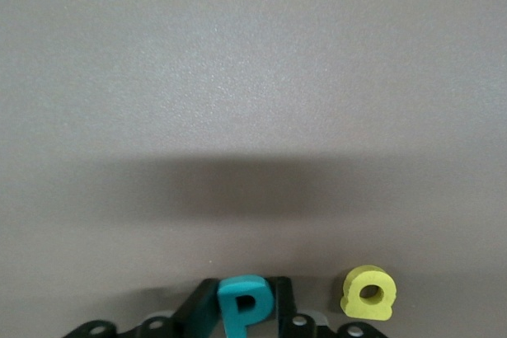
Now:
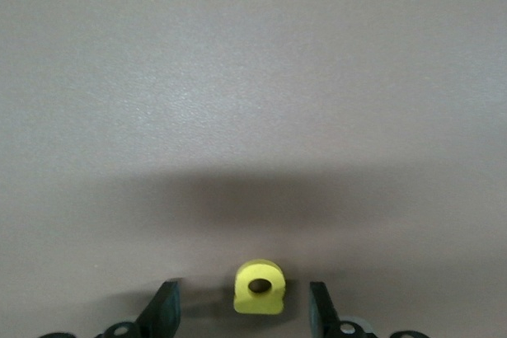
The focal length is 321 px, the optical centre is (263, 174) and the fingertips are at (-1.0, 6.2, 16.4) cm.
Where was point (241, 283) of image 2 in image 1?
[355, 288]
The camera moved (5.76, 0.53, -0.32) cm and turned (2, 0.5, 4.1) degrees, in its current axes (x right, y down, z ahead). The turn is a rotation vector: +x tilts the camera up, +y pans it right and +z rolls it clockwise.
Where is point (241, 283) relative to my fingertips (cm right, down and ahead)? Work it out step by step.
In image 1: (355, 288)
Lens distortion: small
Without the rotation = (355, 288) rotated by (-2, -0.5, -4.1) degrees = (362, 294)
Parallax in x = 362 - 241 = 121 px
Pixels from centre = 362 - 263 = 99 px
Depth = (focal length * move right - pixels from centre * move ahead) / parallax = (321 * 5.76 - 99 * (-0.32)) / 121 = (1848.96 - (-31.68)) / 121 = 1880.64 / 121 = 15.5 cm
Right of the camera = (x - centre x) * depth / focal length = (241 - 263) * 15.5 / 321 = -1.1 cm
Down from the camera = (y - centre y) * depth / focal length = (283 - 174) * 15.5 / 321 = 5.3 cm
From the fingertips = (right, down, depth) - fingertips = (-1.1, 5.3, 15.5) - (-1.0, 6.2, 16.4) = (-0.1, -0.9, -0.9) cm
Between the fingers? maybe
